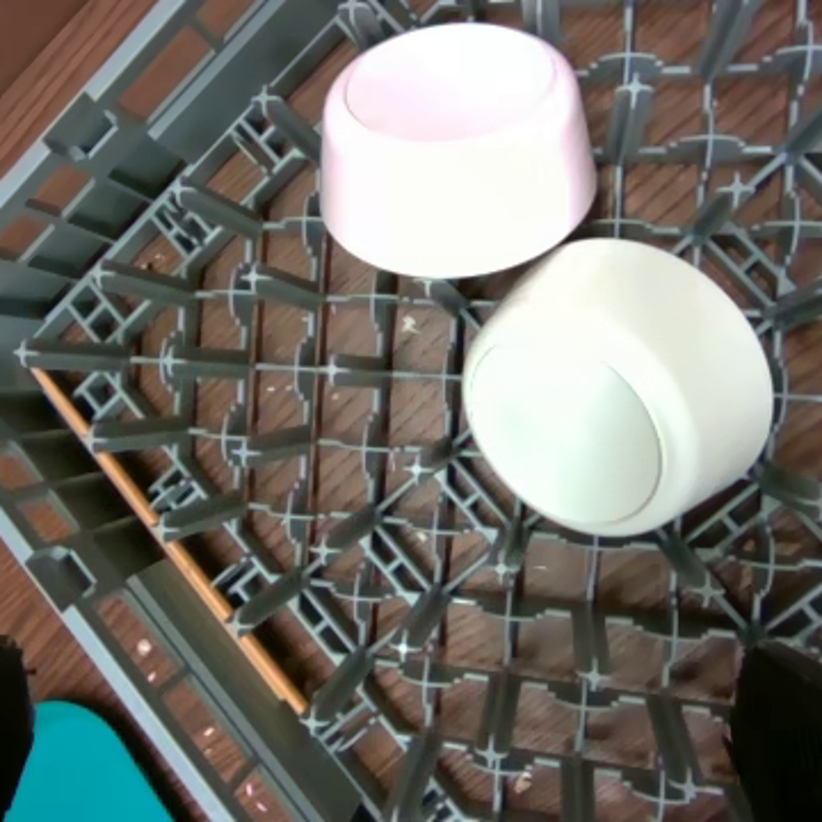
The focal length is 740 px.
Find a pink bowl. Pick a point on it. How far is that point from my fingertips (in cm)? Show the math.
Where the fingertips would meet: pixel (377, 680), depth ≈ 9.5 cm
Pink bowl: pixel (455, 149), depth ≈ 26.2 cm
Ahead = object depth - fingertip depth = 26.2 - 9.5 = 16.7 cm
Right of the fingertips ≈ 2.7 cm
Down from the fingertips ≈ -12.6 cm
Straight-line distance = √(ahead² + right² + down²) = √(16.7² + 2.7² + (-12.6)²) = 21.1 cm
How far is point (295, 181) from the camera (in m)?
0.397
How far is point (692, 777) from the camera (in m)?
0.322
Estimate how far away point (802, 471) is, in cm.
34.5
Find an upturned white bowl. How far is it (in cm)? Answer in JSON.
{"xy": [615, 391], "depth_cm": 25.0}
